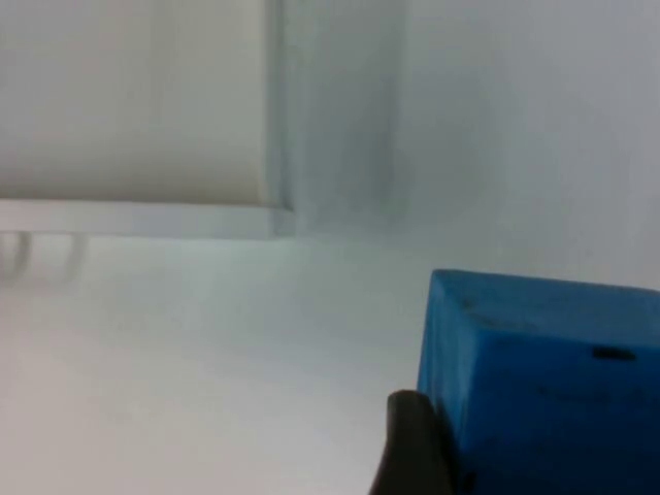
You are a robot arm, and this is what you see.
Operator: Estimate how far from the lens the blue block near (546, 370) is.
A. 63 millimeters
B. 89 millimeters
Robot: B
Operator: Estimate the distance between the camera and the spot at (536, 231).
A. 294 millimeters
B. 162 millimeters
C. 534 millimeters
D. 89 millimeters
Robot: A
Operator: how far away is the spot at (350, 227) from the camera in this shot
A. 622 millimeters
B. 69 millimeters
C. 298 millimeters
D. 143 millimeters
Robot: C
Operator: For this image, is the spot at (585, 69) less than 140 millimeters away from the camera?
A. No
B. Yes
Robot: A
